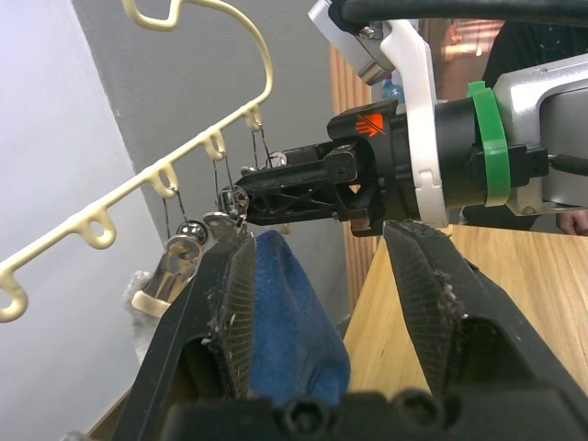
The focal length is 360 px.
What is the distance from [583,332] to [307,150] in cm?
38.0

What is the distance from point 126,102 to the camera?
836mm

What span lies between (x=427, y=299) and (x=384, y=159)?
8.9cm

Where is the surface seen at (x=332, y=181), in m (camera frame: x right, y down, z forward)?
(0.016, -0.015, 0.152)

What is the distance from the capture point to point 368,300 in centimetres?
43.9

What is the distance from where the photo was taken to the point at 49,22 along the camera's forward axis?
2.563ft

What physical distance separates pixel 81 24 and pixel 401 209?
0.914 meters

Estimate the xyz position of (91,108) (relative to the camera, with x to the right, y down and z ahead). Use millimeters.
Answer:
(-498, -262, 869)

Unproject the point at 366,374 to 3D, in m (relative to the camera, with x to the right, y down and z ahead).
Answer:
(0.071, 0.158, 0.356)

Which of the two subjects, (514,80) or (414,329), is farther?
(514,80)

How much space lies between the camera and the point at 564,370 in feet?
0.202

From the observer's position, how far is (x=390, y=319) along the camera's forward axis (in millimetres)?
411

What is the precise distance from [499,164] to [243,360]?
0.118m

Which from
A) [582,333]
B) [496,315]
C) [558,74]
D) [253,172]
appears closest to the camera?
[496,315]

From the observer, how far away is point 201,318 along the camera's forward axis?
0.218 feet

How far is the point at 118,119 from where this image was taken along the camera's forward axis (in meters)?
0.864

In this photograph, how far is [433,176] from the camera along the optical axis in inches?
5.66

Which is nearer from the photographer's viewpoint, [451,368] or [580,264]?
[451,368]

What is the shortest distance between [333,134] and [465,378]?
0.388ft

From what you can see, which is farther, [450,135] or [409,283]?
[450,135]

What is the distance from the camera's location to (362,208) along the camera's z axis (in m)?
0.156

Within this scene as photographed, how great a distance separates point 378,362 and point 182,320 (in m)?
0.341

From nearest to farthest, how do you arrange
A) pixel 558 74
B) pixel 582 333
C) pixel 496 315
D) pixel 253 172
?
pixel 496 315, pixel 558 74, pixel 253 172, pixel 582 333
